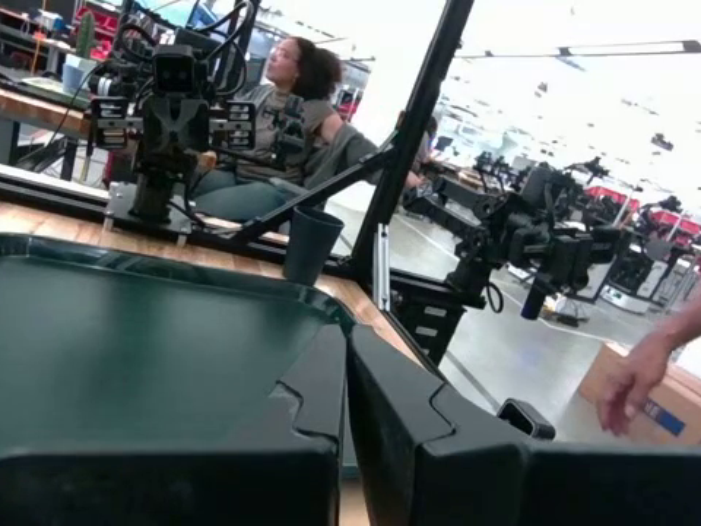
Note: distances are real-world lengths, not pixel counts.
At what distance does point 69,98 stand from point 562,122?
4639mm

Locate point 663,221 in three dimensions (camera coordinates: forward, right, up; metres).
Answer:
(4.729, 2.974, 0.396)

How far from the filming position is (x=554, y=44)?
472.1 centimetres

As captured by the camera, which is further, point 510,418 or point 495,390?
point 495,390

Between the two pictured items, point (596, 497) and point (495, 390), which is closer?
point (596, 497)

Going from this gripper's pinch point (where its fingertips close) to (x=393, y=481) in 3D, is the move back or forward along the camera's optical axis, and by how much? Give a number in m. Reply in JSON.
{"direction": "back", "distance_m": 0.039}

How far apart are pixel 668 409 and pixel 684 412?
2.86 inches

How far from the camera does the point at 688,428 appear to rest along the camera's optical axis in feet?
8.391

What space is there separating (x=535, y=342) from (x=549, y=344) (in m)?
0.174

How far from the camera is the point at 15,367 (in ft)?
1.120

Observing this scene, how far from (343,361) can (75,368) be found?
36.3 centimetres

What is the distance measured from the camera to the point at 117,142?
0.602 metres

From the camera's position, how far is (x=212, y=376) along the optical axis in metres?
0.423

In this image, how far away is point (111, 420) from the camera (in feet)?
1.078

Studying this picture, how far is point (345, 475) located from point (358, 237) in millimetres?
520

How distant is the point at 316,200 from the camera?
76.8 cm

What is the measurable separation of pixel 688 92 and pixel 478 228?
4.720 metres

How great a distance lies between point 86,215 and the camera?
0.669m

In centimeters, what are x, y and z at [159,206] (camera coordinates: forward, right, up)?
(69.9, -29.1, 8.6)

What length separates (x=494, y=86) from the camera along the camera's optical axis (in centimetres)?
505.7

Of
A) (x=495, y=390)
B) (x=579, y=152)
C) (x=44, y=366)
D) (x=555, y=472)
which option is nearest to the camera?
(x=555, y=472)

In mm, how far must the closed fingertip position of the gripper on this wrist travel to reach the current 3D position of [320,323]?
514

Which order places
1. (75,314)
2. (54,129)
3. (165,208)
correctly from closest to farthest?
(75,314) → (165,208) → (54,129)

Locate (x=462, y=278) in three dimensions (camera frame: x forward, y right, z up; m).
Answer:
(0.941, 0.215, -0.030)

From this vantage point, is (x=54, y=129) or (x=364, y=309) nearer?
(x=364, y=309)

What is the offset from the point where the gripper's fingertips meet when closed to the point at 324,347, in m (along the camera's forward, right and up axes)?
(-0.019, -0.006, 0.004)

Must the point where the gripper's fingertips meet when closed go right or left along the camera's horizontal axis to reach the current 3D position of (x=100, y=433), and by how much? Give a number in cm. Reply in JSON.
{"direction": "left", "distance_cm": 17.6}
